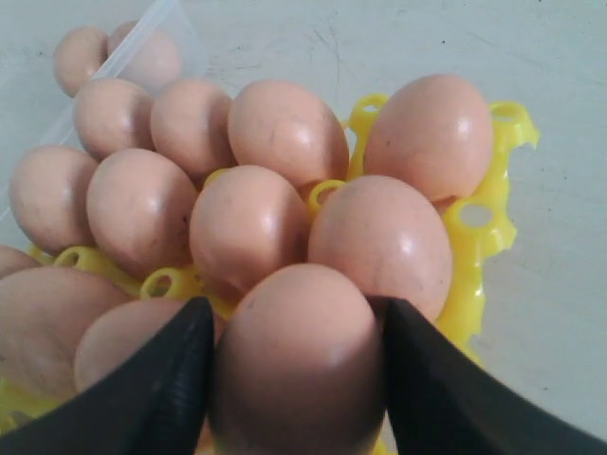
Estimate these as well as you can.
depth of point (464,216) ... 0.151 meters
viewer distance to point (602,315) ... 0.161 meters
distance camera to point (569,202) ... 0.190 meters
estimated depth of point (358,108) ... 0.198 meters
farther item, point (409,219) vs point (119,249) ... Point (119,249)
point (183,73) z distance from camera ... 0.319 meters
